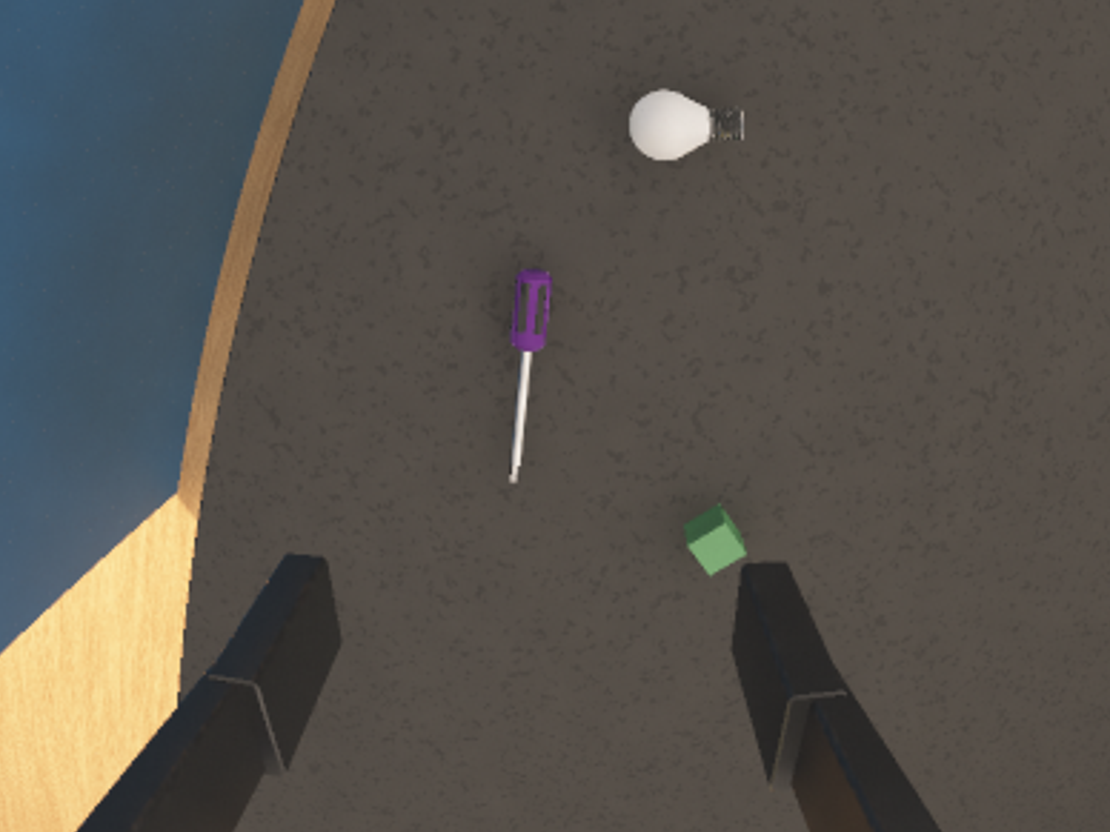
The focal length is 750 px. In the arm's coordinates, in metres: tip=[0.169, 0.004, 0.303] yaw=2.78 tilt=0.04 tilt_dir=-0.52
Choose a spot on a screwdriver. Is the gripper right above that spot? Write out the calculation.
Screwdriver: at (527, 335)
Where the gripper would land: (579, 330)
Error right in the image ≈ -0.026 m
Error up in the image ≈ 0.001 m
Image right, in the arm's axes = (cos(yaw), sin(yaw)) = (cos(2.78), sin(2.78)) = (-0.935, 0.354)
Image up, in the arm's axes = (-sin(yaw), cos(yaw)) = (-0.354, -0.935)
Move = error right · image right + error up · image up = -0.026 · (-0.935, 0.354) + 0.001 · (-0.354, -0.935) = (0.024, -0.010) m
Target = tip + move = (0.169, 0.004) + (0.024, -0.010) = (0.193, -0.006) m
Length of the move = √(0.024² + (-0.010)²) = 0.026 m
Lined up (within 0.02 m)? 0.026 ≥ 0.02, so no
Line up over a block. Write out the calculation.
Block: at (713, 538)
Where the gripper would land: (579, 330)
Error right in the image ≈ 0.074 m
Error up in the image ≈ -0.111 m
Image right, in the arm's axes = (cos(yaw), sin(yaw)) = (cos(2.78), sin(2.78)) = (-0.935, 0.354)
Image up, in the arm's axes = (-sin(yaw), cos(yaw)) = (-0.354, -0.935)
Move = error right · image right + error up · image up = 0.074 · (-0.935, 0.354) + (-0.111) · (-0.354, -0.935) = (-0.030, 0.130) m
Target = tip + move = (0.169, 0.004) + (-0.030, 0.130) = (0.139, 0.134) m
Length of the move = √((-0.030)² + 0.130²) = 0.133 m
Lined up before the move (within 0.02 m)? 0.133 ≥ 0.02, so no
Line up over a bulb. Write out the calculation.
Bulb: at (679, 124)
Where the gripper would land: (579, 330)
Error right in the image ≈ 0.047 m
Error up in the image ≈ 0.107 m
Image right, in the arm's axes = (cos(yaw), sin(yaw)) = (cos(2.78), sin(2.78)) = (-0.935, 0.354)
Image up, in the arm's axes = (-sin(yaw), cos(yaw)) = (-0.354, -0.935)
Move = error right · image right + error up · image up = 0.047 · (-0.935, 0.354) + 0.107 · (-0.354, -0.935) = (-0.082, -0.083) m
Target = tip + move = (0.169, 0.004) + (-0.082, -0.083) = (0.087, -0.079) m
Length of the move = √((-0.082)² + (-0.083)²) = 0.117 m
Lined up before the move (within 0.02 m)? 0.117 ≥ 0.02, so no
